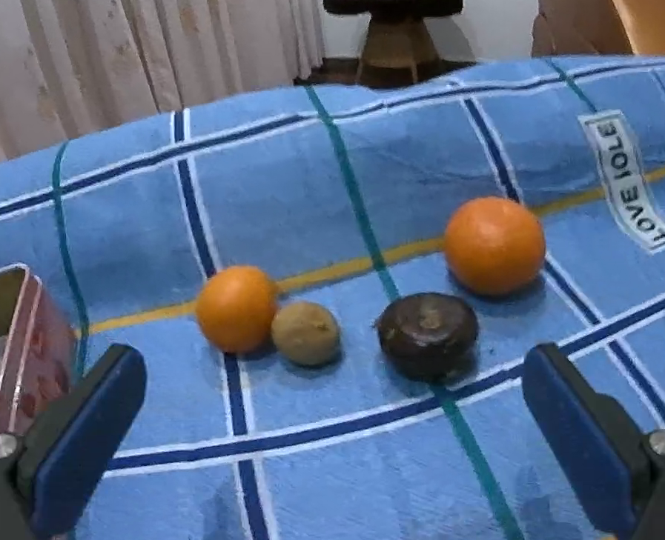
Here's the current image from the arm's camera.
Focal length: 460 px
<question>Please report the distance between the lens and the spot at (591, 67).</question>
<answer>23.6 cm.</answer>
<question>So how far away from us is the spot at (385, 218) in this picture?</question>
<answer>21.6 cm.</answer>
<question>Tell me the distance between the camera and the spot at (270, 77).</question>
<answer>189.9 cm.</answer>
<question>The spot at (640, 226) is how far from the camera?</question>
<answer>21.5 cm.</answer>
